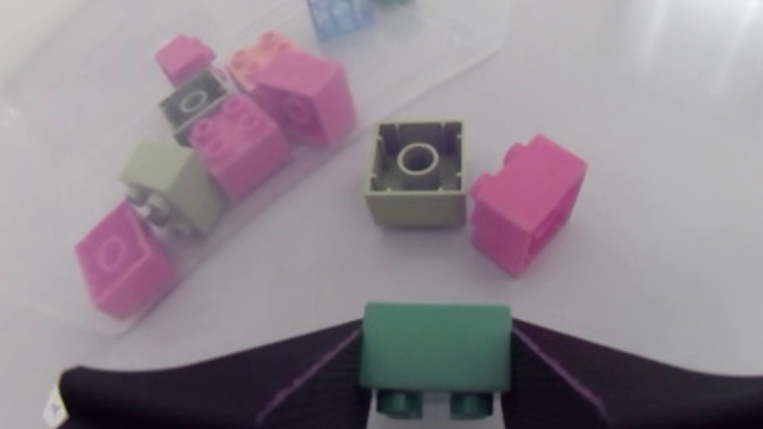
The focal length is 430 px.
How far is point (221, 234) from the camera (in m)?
0.155
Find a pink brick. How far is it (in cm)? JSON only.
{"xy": [526, 204], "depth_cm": 11.6}
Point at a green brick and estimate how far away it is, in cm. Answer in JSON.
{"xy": [437, 342], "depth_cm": 9.1}
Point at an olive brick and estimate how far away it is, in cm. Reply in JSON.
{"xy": [416, 175], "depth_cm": 13.5}
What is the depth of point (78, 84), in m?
0.236
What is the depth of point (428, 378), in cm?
8.6
